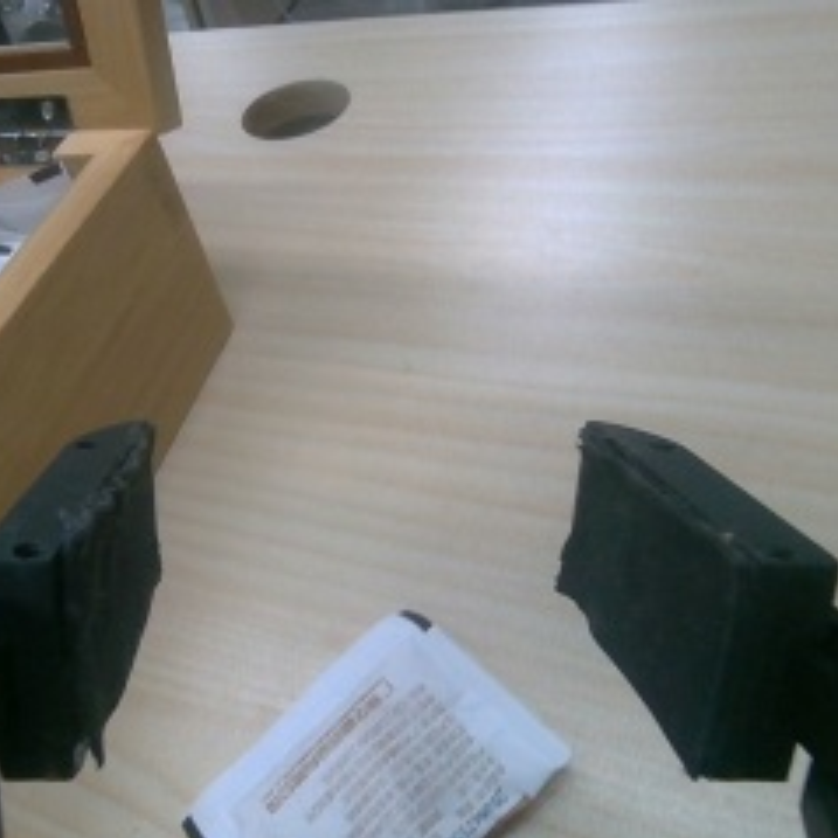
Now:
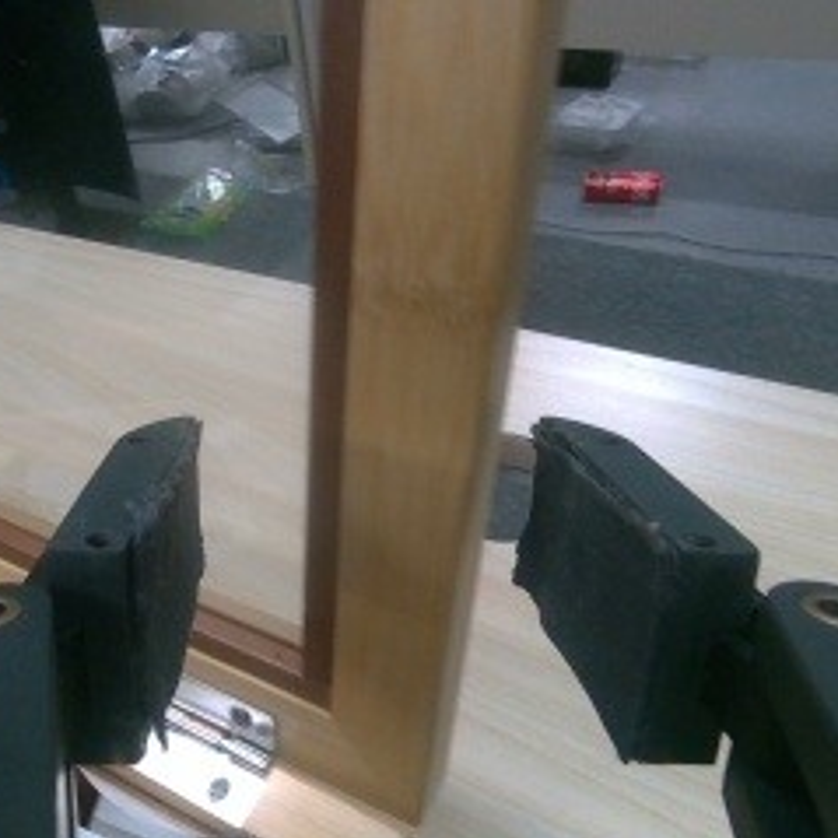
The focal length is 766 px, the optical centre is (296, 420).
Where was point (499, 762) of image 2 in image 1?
[286, 244]
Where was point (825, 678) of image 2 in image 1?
on the gripper
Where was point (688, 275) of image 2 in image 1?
hidden
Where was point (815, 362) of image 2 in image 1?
hidden
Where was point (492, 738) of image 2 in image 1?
[282, 234]
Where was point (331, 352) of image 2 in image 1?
out of view
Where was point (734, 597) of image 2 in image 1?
on the gripper
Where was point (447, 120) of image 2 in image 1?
out of view
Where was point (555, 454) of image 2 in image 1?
on the gripper
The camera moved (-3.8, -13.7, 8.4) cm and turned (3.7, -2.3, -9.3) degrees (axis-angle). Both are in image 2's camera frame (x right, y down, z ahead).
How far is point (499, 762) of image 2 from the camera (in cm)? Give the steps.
In image 1: (286, 244)
Lens distortion: small
Without the rotation = (286, 244) rotated by (-3.7, 2.3, 9.3) degrees = (341, 298)
Parallax in y = 298 - 762 = -464 px
Pixels from centre = 298 - 420 = -122 px
Depth = (focal length * move down - pixels from centre * move ahead) / parallax = (766 * (-13.7) - (-122) * 8.4) / (-464) = (-10494.2 - (-1024.8)) / (-464) = -9469.4 / (-464) = 20.4 cm
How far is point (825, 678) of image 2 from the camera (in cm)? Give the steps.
In image 1: it moves with the camera, so can't triangulate
Depth ~ 5.7 cm
